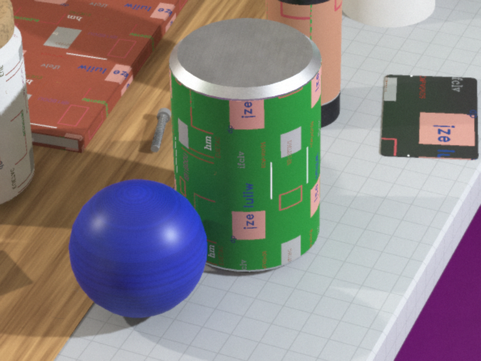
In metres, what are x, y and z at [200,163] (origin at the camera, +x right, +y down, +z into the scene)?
(-0.020, -0.008, 0.845)

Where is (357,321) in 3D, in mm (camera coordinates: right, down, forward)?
(57, 69, 846)

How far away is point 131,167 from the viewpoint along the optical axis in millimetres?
957

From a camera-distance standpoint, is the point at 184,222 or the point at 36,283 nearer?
the point at 184,222

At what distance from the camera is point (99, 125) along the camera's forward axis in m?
0.990

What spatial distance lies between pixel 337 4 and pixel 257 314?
195 millimetres

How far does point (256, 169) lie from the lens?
2.751 feet

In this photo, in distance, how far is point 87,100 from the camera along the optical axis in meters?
0.998

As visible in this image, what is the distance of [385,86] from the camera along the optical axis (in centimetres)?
102.2

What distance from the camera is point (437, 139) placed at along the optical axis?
3.198 ft

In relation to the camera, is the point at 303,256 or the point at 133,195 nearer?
the point at 133,195

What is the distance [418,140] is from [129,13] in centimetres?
21.5

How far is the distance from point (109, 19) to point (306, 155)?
0.266 m

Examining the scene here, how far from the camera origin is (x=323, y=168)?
95.4 cm

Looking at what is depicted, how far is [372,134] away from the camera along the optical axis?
98.1 centimetres

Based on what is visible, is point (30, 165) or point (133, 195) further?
point (30, 165)

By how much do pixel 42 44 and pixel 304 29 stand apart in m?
0.185
